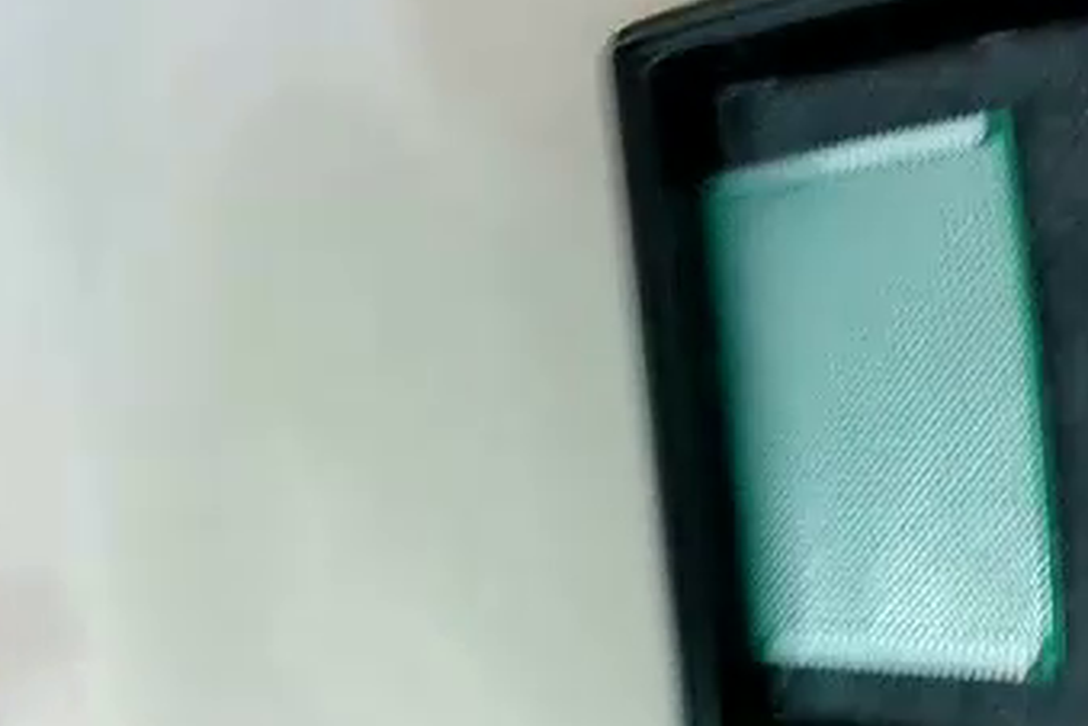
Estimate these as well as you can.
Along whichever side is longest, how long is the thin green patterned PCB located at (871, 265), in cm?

12

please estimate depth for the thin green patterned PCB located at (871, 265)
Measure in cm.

25

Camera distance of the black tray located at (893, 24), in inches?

9

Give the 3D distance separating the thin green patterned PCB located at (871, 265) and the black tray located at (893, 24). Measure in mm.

55

